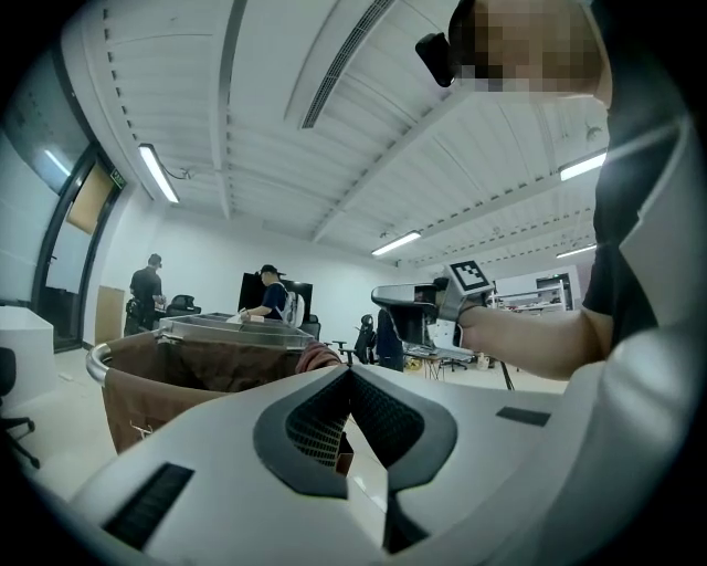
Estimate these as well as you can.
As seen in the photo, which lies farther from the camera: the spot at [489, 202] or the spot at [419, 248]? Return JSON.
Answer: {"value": "spot at [419, 248]"}
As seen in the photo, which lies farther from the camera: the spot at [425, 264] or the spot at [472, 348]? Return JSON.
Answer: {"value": "spot at [425, 264]"}
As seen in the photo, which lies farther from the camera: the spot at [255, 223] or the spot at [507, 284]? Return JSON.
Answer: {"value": "spot at [507, 284]"}
